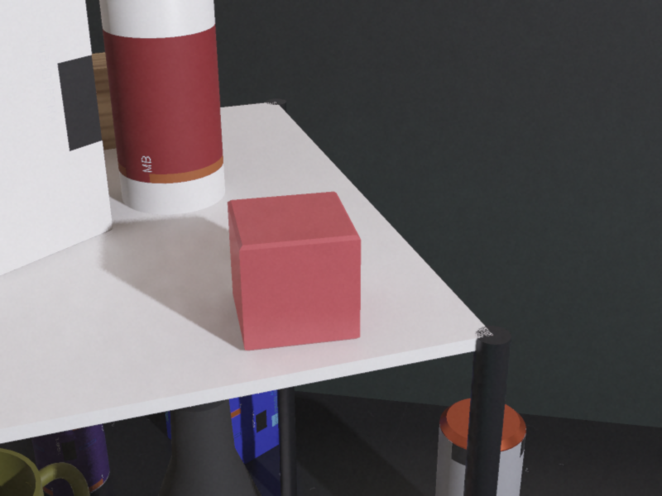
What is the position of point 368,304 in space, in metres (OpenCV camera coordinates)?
(0.014, 0.021, 0.346)

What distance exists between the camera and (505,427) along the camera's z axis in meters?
0.570

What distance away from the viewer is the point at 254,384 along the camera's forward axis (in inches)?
11.94

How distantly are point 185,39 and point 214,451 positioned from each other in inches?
7.82

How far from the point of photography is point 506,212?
1069 millimetres

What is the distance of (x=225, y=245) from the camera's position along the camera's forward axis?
0.392 metres

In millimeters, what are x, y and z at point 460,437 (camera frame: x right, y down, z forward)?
(78, 114, 563)

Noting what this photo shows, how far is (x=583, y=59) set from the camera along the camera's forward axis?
97.8cm

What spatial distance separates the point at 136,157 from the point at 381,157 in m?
0.674

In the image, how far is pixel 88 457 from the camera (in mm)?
699

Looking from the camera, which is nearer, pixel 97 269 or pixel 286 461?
pixel 97 269

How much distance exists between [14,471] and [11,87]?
1.059 ft

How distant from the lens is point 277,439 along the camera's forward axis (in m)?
0.764

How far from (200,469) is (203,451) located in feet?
0.036

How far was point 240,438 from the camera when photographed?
2.399 ft

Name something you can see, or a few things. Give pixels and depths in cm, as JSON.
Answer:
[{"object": "block", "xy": [295, 270], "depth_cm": 30.7}]

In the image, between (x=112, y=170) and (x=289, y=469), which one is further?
(x=289, y=469)

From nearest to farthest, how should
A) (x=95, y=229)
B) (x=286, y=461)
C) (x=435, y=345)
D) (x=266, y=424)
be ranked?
(x=435, y=345)
(x=95, y=229)
(x=286, y=461)
(x=266, y=424)
